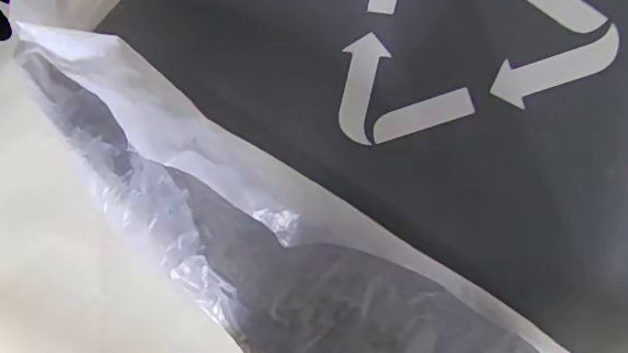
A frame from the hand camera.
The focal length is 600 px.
- range offset the point at column 33, row 240 behind the point at column 145, row 334: 89 mm
- the point at column 147, row 304 camera range: 569 mm
- the point at column 117, row 335 depth value: 563 mm
- est. distance the point at column 117, row 335 to the point at column 147, row 304: 44 mm
